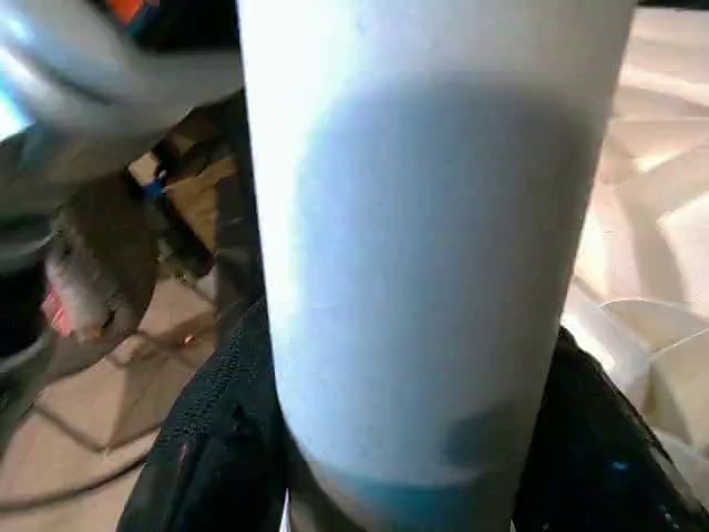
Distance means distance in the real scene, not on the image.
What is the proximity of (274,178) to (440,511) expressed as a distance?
0.183ft

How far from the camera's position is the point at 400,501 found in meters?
0.067

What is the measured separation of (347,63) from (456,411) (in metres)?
0.045

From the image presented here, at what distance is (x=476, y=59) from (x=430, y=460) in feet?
0.171

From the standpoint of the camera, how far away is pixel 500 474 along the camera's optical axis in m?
0.068

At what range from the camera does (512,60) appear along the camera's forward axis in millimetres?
41

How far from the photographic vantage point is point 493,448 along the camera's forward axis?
65 millimetres

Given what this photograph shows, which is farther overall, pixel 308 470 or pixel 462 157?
pixel 308 470

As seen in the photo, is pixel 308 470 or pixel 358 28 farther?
pixel 308 470

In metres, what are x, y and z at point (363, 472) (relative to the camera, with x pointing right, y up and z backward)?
(0.001, -0.030, -0.065)

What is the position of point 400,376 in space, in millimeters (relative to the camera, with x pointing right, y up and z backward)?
(6, -13, -56)

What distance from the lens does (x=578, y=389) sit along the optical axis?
0.215ft

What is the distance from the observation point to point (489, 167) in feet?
0.149

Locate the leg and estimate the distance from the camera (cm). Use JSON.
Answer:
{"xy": [431, 243], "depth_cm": 4.9}

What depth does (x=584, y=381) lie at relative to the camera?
6.7 cm

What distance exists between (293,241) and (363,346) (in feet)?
0.052

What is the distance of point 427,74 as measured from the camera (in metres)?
0.042
